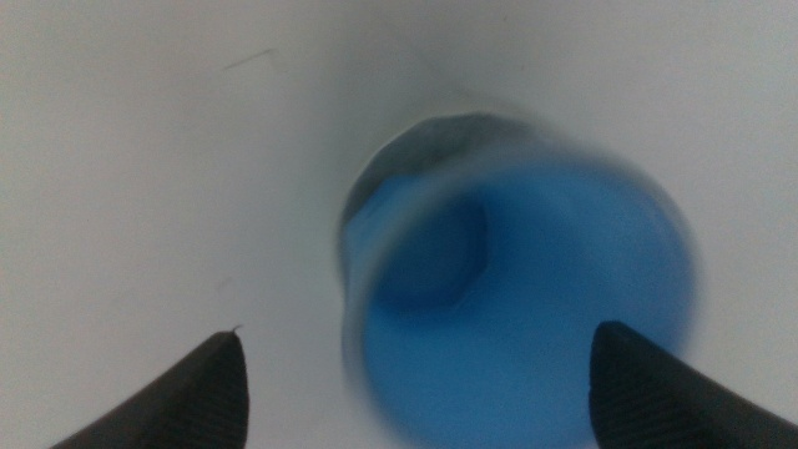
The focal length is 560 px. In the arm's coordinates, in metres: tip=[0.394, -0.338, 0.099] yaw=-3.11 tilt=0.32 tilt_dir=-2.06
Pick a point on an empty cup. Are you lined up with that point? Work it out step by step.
Empty cup: at (524, 299)
Spot straight below the gripper: (379, 290)
Gap right in the image ≈ 0.049 m
Gap up in the image ≈ -0.006 m
Image right, in the arm's axes = (cos(yaw), sin(yaw)) = (cos(-3.11), sin(-3.11)) = (-1.000, -0.032)
Image up, in the arm's axes = (-sin(yaw), cos(yaw)) = (0.032, -1.000)
Move = gap right × image right + gap up × image up = 0.049 × (-1.000, -0.032) + (-0.006) × (0.032, -1.000) = (-0.049, 0.004) m
New position = tip + move = (0.394, -0.338) + (-0.049, 0.004) = (0.345, -0.334) m
Distance to move = √((-0.049)² + 0.004²) = 0.049 m
Lined up (within 0.02 m)? 0.049 ≥ 0.02, so no
